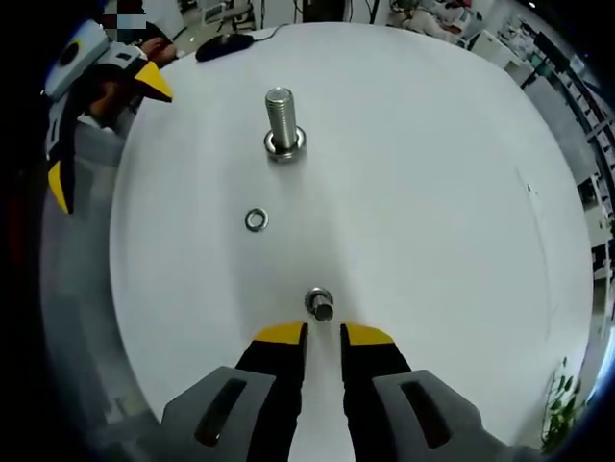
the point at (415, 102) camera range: 19.6cm
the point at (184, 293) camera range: 14.2cm
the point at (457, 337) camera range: 13.6cm
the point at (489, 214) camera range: 16.3cm
